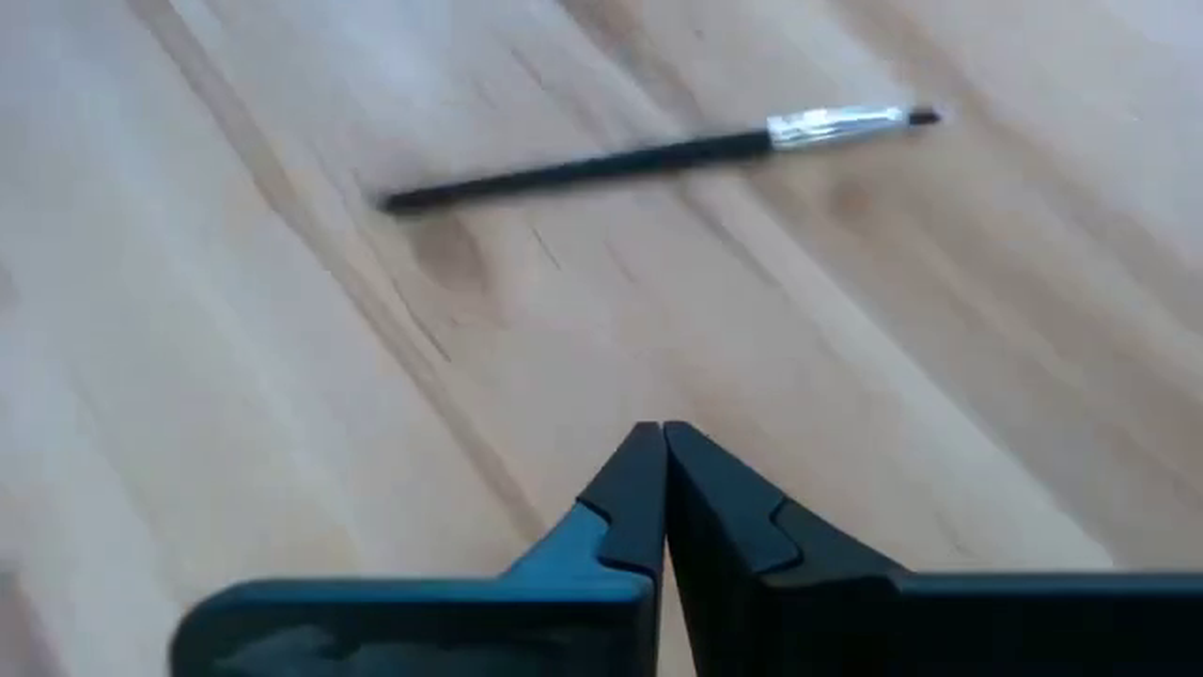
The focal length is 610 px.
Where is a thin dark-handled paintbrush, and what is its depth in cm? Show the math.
Position in the image: (656, 155)
Edges: (377, 207), (931, 108)
Span in the image = √((931 − 377)² + (207 − 108)²) = 563 px
Real span ≈ 14.4 cm
Depth = focal length × real span / span in the image = 610 × 14.4 / 563 = 15.6 cm
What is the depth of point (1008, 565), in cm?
12.4
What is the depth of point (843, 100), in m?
0.147
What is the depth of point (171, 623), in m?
0.161
